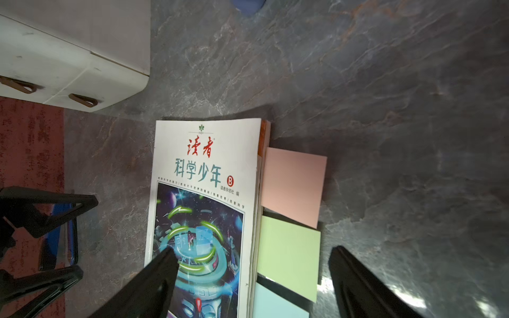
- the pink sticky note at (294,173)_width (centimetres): 5.3
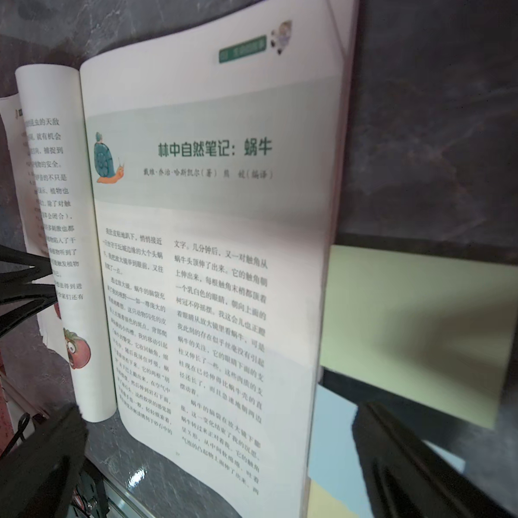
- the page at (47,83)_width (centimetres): 3.6
